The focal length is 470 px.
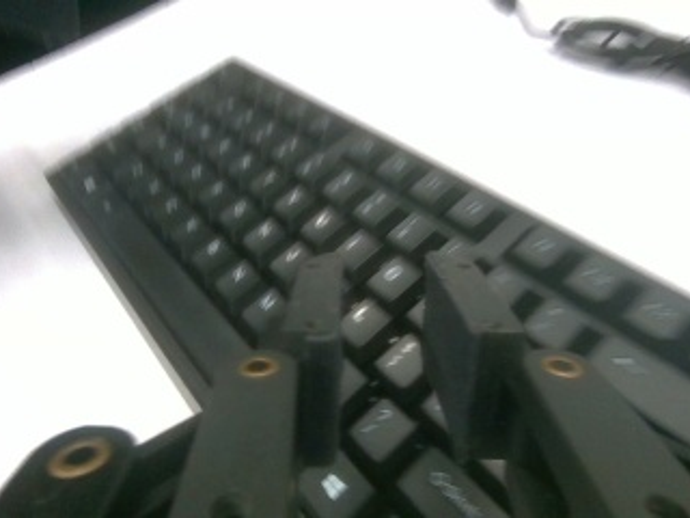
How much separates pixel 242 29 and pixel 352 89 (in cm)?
13.1

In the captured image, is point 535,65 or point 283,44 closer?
point 535,65

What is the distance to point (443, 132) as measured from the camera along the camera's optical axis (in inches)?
9.25

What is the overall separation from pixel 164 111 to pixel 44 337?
13.2 cm

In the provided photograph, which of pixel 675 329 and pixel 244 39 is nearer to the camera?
pixel 675 329

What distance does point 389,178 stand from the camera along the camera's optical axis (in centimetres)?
18.8

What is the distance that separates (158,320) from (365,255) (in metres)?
0.081

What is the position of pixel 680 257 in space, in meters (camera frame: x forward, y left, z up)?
(0.169, -0.121, 0.000)

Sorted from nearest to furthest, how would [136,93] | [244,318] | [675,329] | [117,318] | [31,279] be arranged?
[675,329], [244,318], [117,318], [31,279], [136,93]

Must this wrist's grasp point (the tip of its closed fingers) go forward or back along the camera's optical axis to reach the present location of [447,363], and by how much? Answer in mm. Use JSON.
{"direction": "back", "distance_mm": 29}

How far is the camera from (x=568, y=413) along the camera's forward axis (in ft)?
0.188

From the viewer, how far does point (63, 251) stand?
22.8 centimetres

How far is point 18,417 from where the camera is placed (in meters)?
0.175

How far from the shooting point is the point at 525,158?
0.214m

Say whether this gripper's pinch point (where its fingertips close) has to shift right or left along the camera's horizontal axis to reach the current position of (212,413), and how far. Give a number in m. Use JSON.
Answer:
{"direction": "left", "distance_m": 0.025}

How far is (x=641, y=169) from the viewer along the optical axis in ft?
0.649

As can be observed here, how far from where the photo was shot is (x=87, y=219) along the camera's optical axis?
0.216 meters

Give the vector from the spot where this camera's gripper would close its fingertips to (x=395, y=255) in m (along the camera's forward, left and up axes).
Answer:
(0.054, -0.010, 0.008)

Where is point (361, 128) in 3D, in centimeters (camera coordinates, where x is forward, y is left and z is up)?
(21.4, -0.7, 5.9)

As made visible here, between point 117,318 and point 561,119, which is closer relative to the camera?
point 117,318

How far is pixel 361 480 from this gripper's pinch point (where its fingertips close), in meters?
0.052

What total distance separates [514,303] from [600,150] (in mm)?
109

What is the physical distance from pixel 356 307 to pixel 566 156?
0.416 ft

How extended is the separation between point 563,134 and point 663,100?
5.2cm

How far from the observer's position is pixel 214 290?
173 millimetres

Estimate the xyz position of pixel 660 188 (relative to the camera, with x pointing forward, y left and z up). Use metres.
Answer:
(0.190, -0.128, 0.029)

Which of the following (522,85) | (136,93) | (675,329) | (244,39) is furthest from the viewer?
(244,39)
